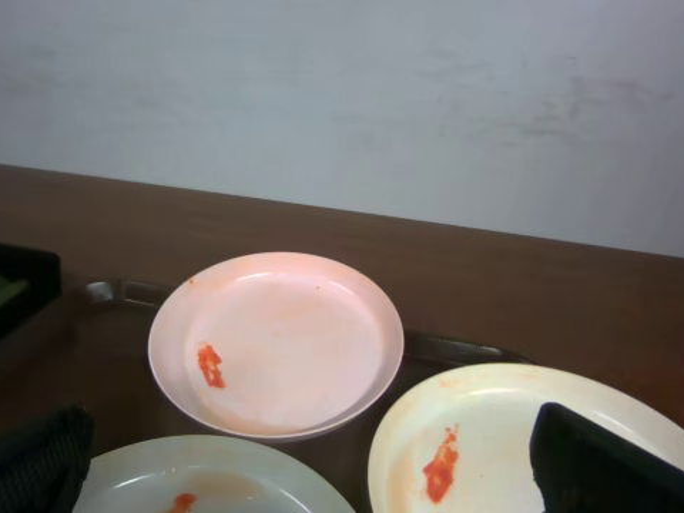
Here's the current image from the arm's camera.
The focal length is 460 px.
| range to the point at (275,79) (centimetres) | 57.3 |
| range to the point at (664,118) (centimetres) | 52.5 |
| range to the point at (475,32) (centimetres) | 51.6 |
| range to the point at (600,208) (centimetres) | 58.3 |
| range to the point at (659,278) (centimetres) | 54.1 |
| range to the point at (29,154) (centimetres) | 67.4 |
